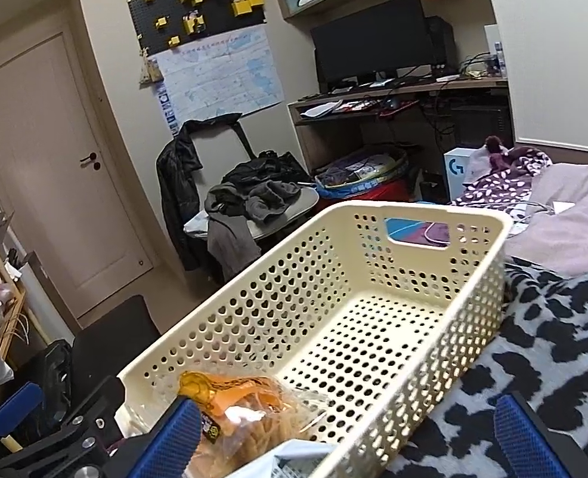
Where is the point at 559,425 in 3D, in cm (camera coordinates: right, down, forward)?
(13.6, 9.4, 13.4)

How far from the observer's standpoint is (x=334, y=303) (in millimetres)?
382

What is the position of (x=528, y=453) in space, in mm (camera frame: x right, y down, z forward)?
(59, 54, 68)

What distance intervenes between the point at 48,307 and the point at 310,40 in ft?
7.09

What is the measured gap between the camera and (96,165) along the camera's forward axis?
7.899 ft

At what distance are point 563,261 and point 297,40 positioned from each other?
2.24 meters

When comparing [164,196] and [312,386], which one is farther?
[164,196]

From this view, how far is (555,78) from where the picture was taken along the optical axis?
891 mm

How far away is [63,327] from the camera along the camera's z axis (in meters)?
1.24

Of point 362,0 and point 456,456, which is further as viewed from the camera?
point 362,0

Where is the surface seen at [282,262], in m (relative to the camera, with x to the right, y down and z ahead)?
(-0.011, 0.022, 0.342)

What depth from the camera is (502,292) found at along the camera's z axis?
0.24 m

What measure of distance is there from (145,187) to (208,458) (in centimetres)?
194.5

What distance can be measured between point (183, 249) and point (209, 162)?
1.452 feet

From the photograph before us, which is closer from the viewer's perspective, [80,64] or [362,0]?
[362,0]

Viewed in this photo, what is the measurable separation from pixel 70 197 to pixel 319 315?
2.63 meters

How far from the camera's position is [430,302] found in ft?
1.11

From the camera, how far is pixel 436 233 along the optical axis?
0.33m

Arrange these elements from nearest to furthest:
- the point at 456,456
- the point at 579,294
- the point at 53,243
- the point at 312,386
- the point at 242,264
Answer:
the point at 456,456
the point at 579,294
the point at 312,386
the point at 242,264
the point at 53,243

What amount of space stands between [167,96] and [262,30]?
0.73 meters

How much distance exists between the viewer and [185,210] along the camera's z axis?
66.49 inches

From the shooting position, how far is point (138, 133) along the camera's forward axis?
183.8cm

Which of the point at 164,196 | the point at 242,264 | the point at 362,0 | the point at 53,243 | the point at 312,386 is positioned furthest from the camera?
the point at 53,243
